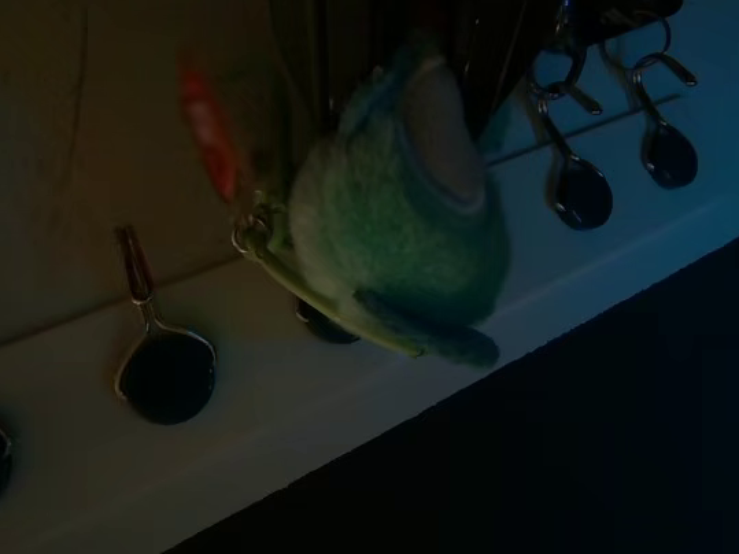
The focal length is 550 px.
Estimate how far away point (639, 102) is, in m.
0.160
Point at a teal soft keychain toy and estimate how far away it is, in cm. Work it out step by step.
Position in the image: (395, 248)
Edges: (328, 140), (494, 299)
Span in the image = √((494 - 328)² + (299 - 140)²) = 230 px
Real span ≈ 3.1 cm
Depth = focal length · real span / span in the image = 550 · 3.1 / 230 = 7.4 cm
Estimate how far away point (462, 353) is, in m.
0.075
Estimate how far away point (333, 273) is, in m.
0.077
